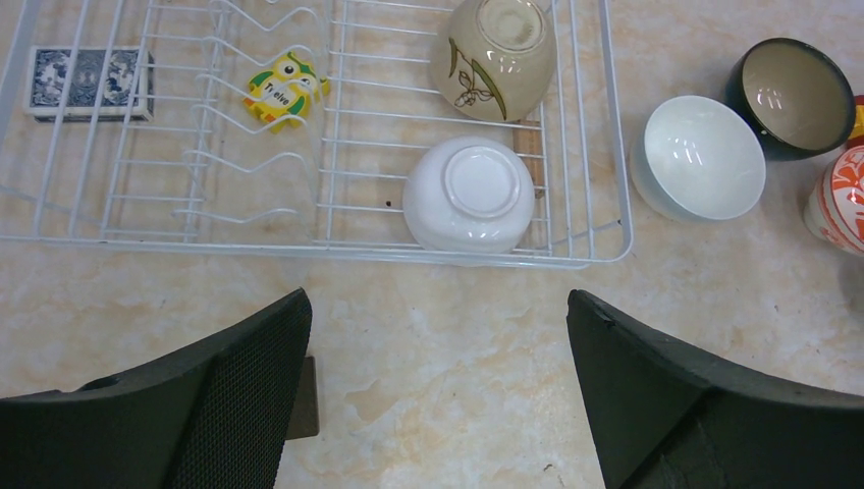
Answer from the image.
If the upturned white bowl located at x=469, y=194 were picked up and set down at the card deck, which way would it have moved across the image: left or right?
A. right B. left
B
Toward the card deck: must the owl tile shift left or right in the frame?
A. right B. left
B
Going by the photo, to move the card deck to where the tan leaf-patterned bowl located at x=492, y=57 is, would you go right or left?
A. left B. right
B
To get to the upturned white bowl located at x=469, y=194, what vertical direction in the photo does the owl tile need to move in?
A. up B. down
B
